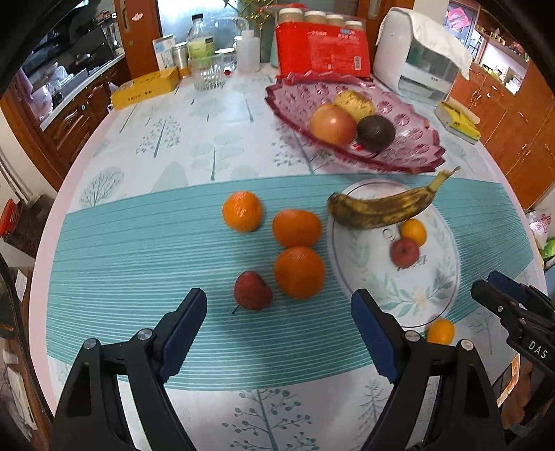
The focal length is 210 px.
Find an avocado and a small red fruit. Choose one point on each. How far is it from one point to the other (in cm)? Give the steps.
Avocado: pixel (375, 133), depth ≈ 25.7 cm
Small red fruit: pixel (252, 290), depth ≈ 16.7 cm
Difference in the image plane ≈ 25.1 cm
Depth difference = 25.7 - 16.7 = 9.0 cm
Total distance = √(difference in the image plane² + depth difference²) = √(25.1² + 9.0²) = 26.7 cm
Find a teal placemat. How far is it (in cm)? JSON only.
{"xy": [139, 264], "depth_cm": 20.0}
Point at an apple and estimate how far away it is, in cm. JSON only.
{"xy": [332, 124], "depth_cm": 24.0}
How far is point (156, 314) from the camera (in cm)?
17.7
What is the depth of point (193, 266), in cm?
20.3
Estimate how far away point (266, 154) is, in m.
0.28
